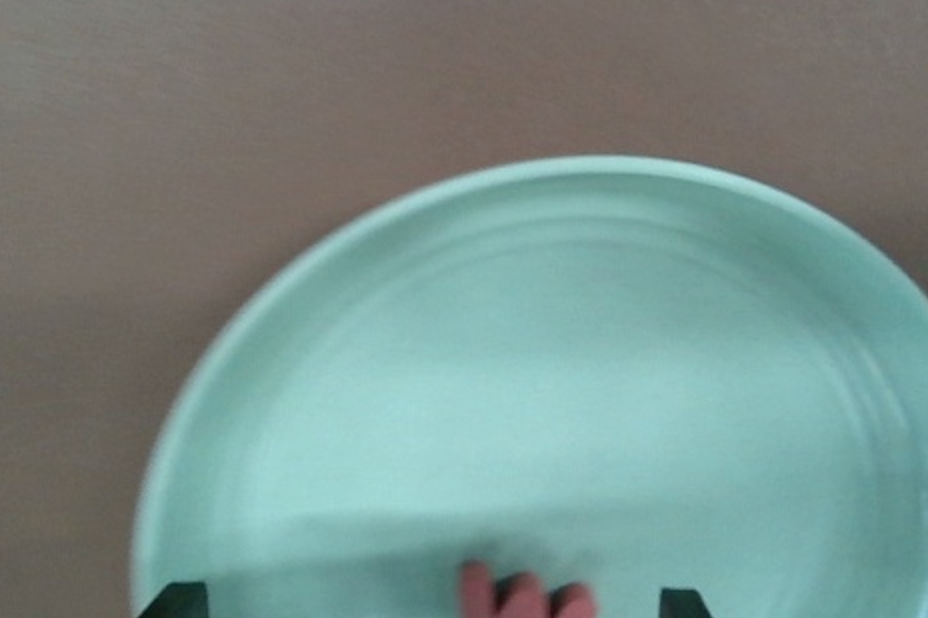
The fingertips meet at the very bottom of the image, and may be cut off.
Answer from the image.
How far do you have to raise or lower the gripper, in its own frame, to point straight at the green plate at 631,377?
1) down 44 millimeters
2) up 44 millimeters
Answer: 2)
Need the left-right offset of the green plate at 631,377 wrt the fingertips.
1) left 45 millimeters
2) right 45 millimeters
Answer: 2)
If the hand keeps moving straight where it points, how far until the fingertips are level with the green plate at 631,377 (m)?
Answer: 0.027 meters
